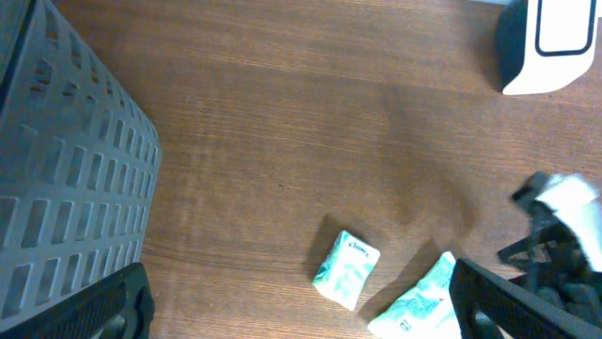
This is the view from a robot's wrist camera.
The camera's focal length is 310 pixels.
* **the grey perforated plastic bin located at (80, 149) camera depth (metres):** 0.21
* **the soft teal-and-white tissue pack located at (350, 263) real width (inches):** 2
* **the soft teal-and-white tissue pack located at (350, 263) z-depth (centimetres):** 36
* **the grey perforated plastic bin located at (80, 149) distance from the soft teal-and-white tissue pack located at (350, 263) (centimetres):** 28
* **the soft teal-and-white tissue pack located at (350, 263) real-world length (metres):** 0.08
